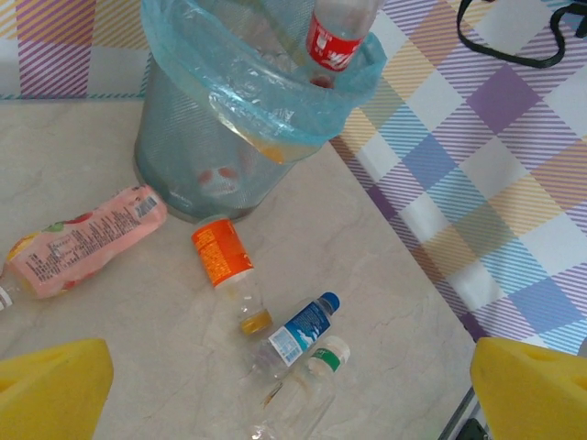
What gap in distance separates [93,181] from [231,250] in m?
0.213

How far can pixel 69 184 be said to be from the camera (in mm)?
467

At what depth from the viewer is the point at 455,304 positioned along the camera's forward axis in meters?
0.793

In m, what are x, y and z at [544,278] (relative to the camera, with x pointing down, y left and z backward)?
(0.105, -0.473, -0.658)

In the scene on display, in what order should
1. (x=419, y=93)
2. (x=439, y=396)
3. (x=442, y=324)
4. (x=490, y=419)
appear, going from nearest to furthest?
(x=490, y=419), (x=439, y=396), (x=442, y=324), (x=419, y=93)

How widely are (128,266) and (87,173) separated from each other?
0.486 feet

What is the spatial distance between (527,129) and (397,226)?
1.070 ft

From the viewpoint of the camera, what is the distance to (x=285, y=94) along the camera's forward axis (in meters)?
0.318

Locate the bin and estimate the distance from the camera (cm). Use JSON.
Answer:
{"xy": [174, 156], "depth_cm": 43.0}

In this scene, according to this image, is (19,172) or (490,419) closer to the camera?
(490,419)

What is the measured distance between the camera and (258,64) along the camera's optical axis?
0.308 metres

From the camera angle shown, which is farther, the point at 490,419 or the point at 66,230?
the point at 66,230

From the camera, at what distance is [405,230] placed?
833 millimetres

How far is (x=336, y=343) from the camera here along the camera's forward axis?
1.592ft

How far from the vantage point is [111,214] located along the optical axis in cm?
40.8

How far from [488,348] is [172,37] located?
0.316m

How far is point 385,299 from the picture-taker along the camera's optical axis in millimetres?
644

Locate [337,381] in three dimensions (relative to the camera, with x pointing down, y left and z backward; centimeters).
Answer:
(22.6, -6.9, -50.4)
